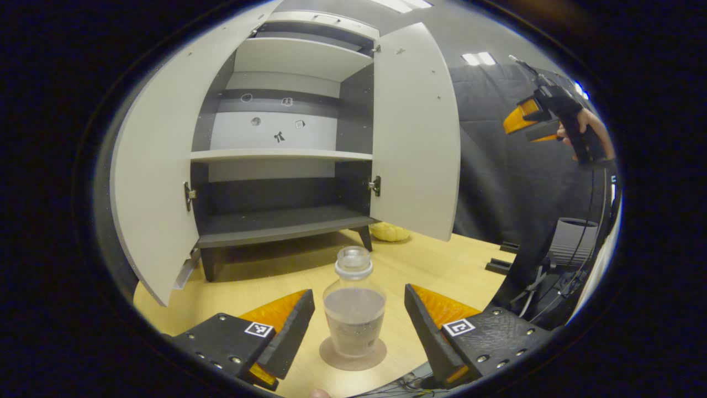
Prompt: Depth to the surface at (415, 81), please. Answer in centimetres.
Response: 33.7

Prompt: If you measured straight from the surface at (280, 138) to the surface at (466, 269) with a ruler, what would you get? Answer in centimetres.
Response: 83.4

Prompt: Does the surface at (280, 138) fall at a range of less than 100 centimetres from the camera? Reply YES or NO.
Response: YES

